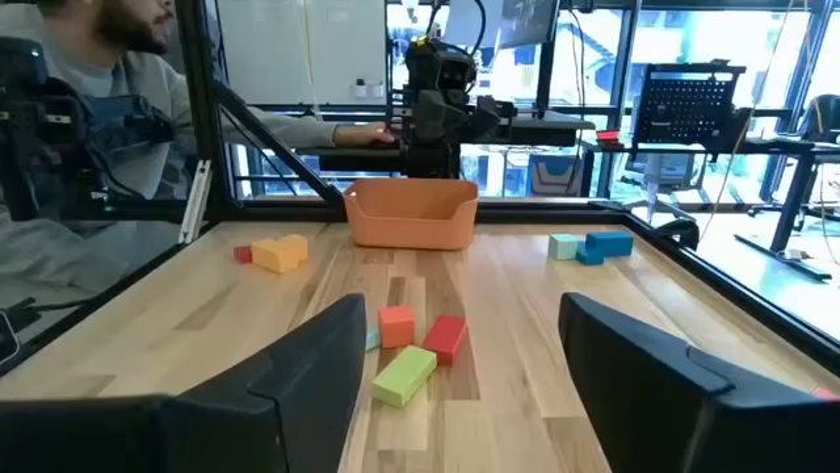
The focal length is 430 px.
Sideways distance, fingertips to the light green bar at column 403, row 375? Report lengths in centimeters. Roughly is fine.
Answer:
left by 3
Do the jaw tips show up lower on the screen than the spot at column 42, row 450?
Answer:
no
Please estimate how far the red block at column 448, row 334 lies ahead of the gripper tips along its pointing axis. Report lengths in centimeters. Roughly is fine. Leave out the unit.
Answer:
25
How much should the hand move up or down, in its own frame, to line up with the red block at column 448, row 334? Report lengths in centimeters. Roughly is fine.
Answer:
down by 17
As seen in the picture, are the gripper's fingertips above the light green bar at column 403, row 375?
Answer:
yes
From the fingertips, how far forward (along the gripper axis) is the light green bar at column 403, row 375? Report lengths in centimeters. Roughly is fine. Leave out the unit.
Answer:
19
